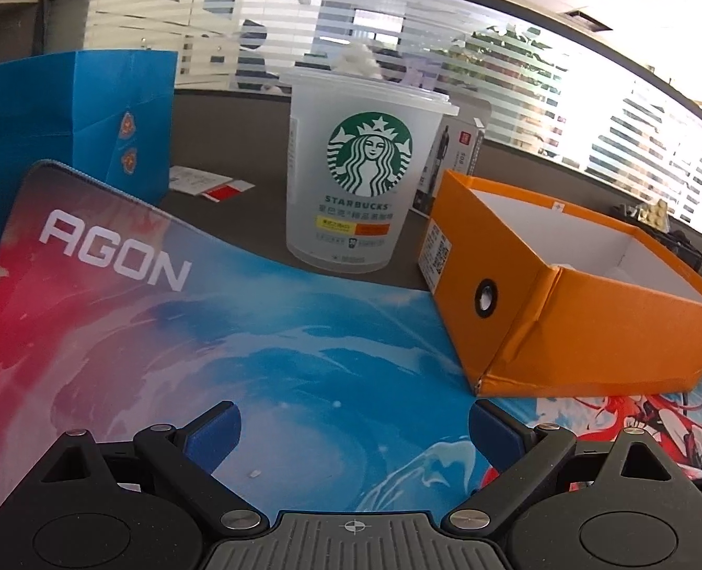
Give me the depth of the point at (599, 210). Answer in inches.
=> Around 21.3 inches.
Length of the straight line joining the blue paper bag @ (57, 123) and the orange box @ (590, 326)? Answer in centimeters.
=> Around 37.0 centimeters.
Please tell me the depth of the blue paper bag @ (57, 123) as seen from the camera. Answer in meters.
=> Around 0.185 meters.
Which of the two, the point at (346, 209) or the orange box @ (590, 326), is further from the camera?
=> The point at (346, 209).
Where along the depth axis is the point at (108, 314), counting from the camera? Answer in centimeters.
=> Around 24.5 centimeters.
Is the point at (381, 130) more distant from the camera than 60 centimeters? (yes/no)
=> No.
